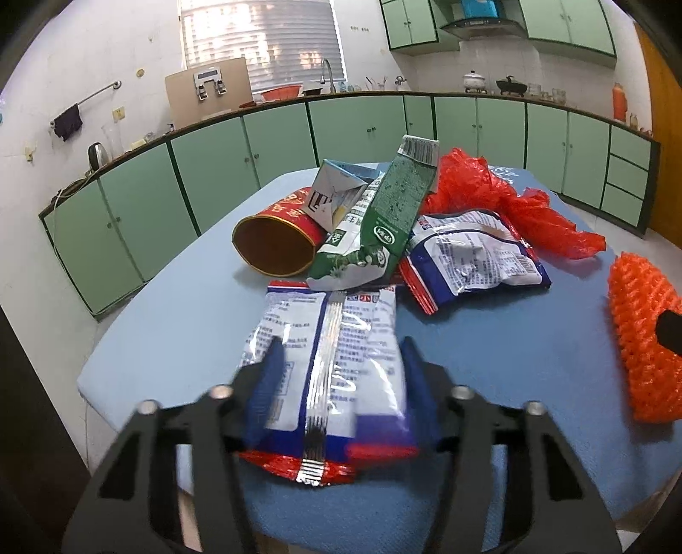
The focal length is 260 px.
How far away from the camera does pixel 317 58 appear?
5.602 feet

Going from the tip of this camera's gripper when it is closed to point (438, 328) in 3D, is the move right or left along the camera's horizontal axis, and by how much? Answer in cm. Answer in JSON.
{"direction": "right", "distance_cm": 5.8}

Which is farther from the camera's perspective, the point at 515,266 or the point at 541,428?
the point at 515,266

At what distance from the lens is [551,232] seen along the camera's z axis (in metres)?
0.172

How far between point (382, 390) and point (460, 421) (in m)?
0.039

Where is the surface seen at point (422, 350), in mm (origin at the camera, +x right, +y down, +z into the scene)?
(44, 40, 139)

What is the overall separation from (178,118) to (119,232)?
766mm

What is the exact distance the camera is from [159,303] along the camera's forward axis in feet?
0.724

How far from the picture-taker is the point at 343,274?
0.153 meters

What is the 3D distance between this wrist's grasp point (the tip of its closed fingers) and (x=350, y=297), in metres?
0.029

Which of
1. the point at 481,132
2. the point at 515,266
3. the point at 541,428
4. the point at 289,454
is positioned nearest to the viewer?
the point at 541,428

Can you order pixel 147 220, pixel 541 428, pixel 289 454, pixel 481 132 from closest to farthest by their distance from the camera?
pixel 541 428 < pixel 289 454 < pixel 147 220 < pixel 481 132

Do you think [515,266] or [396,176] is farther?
[396,176]

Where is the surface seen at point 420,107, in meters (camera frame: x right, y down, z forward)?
(0.703, -1.580, 1.942)

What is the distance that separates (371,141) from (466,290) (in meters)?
1.945

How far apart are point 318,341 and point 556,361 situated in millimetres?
139

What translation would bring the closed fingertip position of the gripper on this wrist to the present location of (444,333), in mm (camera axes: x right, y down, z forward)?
(61, -3, 16)

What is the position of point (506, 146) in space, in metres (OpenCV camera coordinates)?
(1.370, -1.122, 1.676)

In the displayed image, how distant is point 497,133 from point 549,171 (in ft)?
1.817

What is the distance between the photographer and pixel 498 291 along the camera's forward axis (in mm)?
164

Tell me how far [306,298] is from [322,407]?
0.067 metres

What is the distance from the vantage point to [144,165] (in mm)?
982

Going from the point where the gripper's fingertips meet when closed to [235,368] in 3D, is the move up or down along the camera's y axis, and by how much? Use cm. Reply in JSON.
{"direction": "down", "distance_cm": 2.1}

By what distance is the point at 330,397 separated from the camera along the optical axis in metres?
0.098

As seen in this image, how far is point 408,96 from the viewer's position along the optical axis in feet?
5.967

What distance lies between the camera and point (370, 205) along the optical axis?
0.171 metres

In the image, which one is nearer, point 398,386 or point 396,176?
point 398,386
